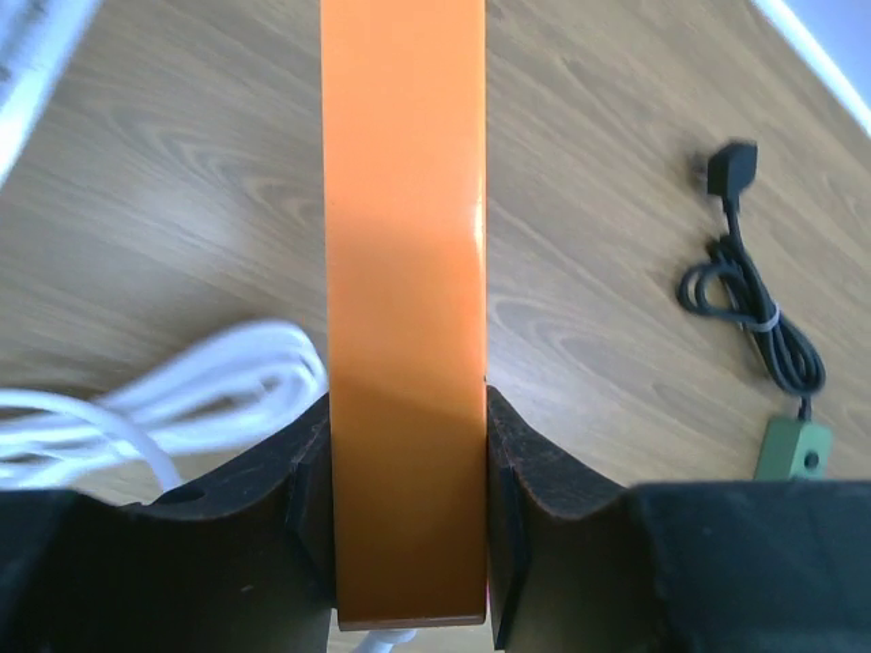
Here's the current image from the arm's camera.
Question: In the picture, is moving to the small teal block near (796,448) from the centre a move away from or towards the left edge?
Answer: away from

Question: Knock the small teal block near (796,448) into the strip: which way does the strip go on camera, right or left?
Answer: left

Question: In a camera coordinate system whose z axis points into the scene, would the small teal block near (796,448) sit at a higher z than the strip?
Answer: yes

